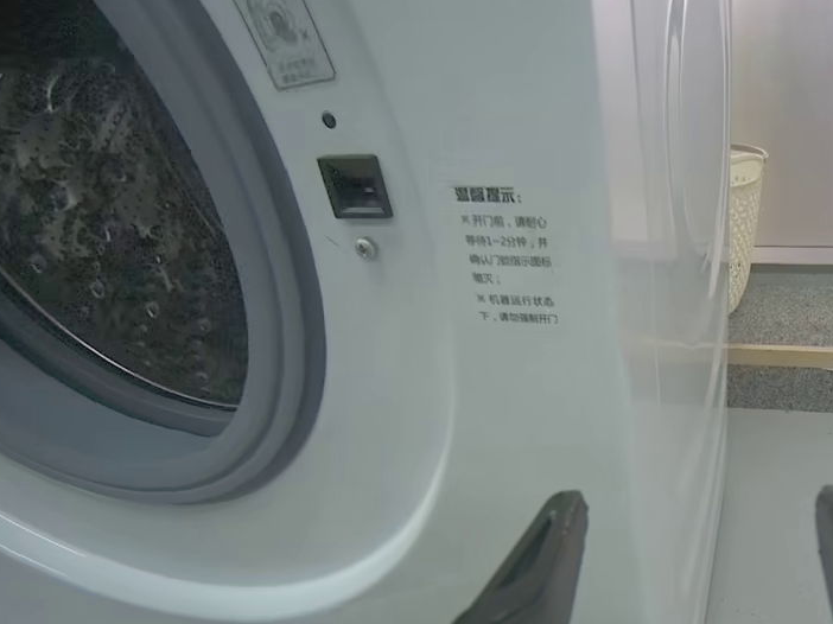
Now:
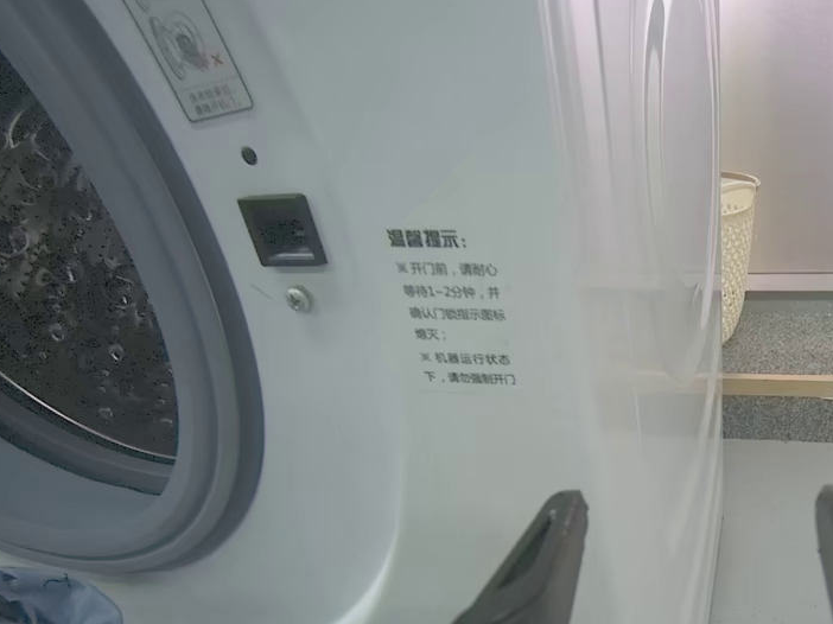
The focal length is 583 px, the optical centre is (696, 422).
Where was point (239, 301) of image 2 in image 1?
[310, 250]
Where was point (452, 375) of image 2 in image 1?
[503, 315]
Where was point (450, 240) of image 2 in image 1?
[508, 196]
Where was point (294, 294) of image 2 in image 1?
[362, 244]
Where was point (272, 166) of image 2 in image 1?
[349, 129]
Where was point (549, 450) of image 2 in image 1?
[584, 383]
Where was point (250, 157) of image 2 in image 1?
[330, 121]
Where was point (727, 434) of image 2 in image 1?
[732, 403]
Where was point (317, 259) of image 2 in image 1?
[384, 212]
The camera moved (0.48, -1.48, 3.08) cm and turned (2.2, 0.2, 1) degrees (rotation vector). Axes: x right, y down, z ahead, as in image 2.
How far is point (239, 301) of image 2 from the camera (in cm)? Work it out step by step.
In image 1: (310, 250)
Lens distortion: too large to triangulate
Depth by eye ≈ 20.1 cm
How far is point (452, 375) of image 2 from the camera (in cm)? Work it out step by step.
In image 1: (503, 315)
Lens distortion: small
With the camera's turn undone = (503, 315) rotated by (-2.2, -0.2, -1) degrees = (500, 341)
Parallax in x = 500 - 452 = 48 px
Pixels from centre = 500 - 696 = -196 px
Depth = (focal length * move right - pixels from centre * move ahead) / parallax = (583 * 0.48 - (-196) * 3.08) / 48 = (279.84 - (-603.68)) / 48 = 883.52 / 48 = 18.4 cm
